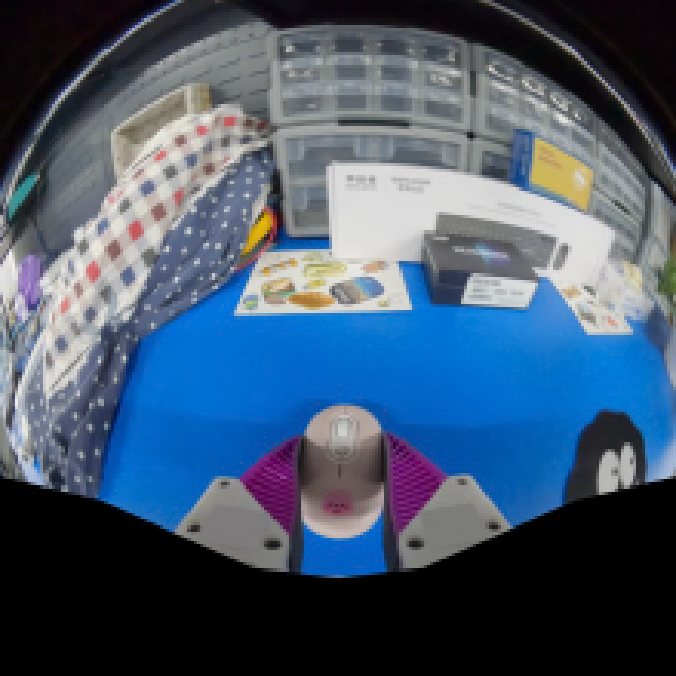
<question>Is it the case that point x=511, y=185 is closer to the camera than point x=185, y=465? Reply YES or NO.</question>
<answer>NO</answer>
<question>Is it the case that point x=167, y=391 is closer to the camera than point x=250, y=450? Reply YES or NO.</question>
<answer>NO</answer>
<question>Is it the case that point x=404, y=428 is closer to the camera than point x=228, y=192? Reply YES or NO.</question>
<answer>YES</answer>
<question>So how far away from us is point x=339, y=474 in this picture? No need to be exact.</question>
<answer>About 129 millimetres</answer>
